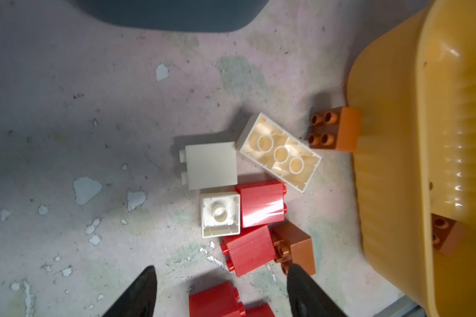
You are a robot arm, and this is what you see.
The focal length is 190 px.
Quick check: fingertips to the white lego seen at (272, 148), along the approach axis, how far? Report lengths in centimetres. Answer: About 7.4 cm.
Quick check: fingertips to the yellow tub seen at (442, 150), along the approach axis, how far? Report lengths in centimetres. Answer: About 12.8 cm.
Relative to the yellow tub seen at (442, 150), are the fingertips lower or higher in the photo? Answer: The fingertips are lower in the photo.
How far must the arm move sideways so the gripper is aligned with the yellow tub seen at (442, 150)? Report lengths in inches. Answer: Maybe 9.7 in to the right.
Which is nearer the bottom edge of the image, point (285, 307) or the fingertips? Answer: Point (285, 307) is closer to the bottom edge than the fingertips.
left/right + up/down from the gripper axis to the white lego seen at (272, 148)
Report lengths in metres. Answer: It's 0.041 m to the right and 0.031 m up.
